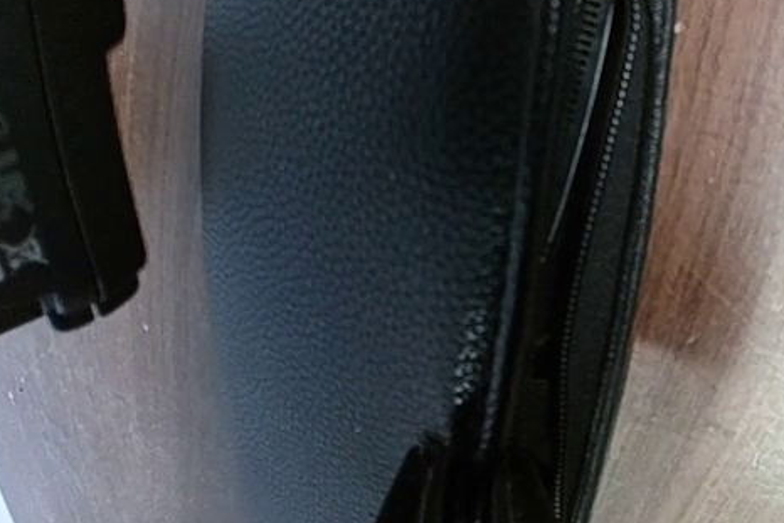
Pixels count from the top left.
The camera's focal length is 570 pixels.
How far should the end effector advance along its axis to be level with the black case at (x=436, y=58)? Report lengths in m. approximately 0.025 m
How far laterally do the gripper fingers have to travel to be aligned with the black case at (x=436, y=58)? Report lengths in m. left by 0.005 m
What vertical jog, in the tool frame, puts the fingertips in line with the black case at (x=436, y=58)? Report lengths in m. up by 0.068 m
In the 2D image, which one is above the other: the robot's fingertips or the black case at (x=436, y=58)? the black case at (x=436, y=58)
